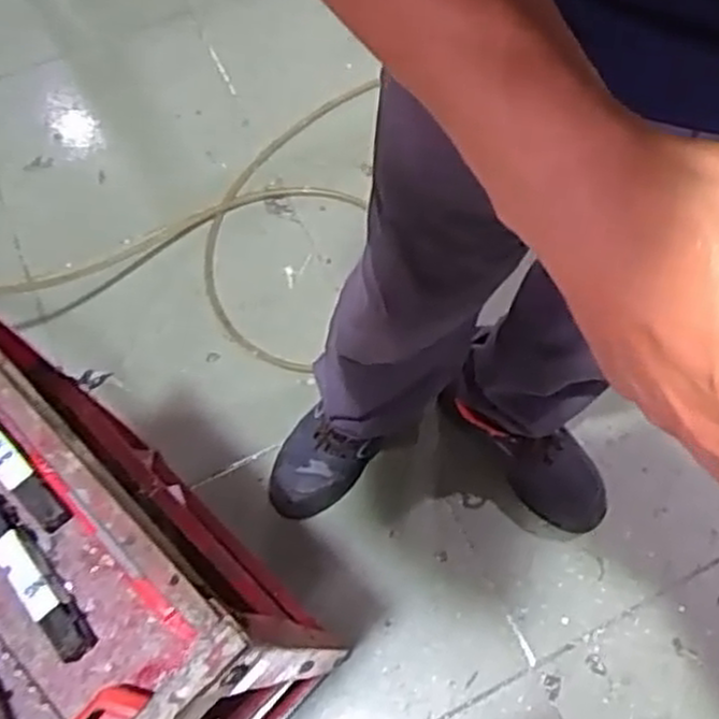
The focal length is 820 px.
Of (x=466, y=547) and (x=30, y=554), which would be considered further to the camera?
(x=466, y=547)

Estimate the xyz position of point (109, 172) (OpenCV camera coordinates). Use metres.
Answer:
(-0.402, -0.303, 1.342)

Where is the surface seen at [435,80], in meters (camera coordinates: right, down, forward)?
(0.025, -0.091, 0.260)

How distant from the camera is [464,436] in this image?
1.132 meters

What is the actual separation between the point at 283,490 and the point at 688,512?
0.533 metres

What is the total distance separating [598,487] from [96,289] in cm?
76.4

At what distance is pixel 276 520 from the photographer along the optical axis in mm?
1096

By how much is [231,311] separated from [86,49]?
0.569 m

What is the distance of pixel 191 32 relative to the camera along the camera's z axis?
4.705 feet

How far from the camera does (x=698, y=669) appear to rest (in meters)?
0.990

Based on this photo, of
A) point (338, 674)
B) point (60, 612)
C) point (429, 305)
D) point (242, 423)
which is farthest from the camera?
point (242, 423)

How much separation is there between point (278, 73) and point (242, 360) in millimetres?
496

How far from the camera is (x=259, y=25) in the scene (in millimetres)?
1430

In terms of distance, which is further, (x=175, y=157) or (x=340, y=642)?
(x=175, y=157)

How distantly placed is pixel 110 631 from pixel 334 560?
66.2 cm

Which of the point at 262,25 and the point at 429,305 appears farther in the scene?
the point at 262,25

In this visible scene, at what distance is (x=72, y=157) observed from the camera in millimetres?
1342

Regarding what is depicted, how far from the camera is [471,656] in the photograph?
101.5 cm

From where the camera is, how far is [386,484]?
1108 mm

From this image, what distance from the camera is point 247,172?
1.301m

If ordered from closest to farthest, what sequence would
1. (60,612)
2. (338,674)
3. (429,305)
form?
1. (60,612)
2. (429,305)
3. (338,674)

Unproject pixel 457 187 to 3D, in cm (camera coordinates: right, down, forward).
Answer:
(6.1, -10.8, 50.5)

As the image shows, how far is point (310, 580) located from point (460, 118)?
2.879ft
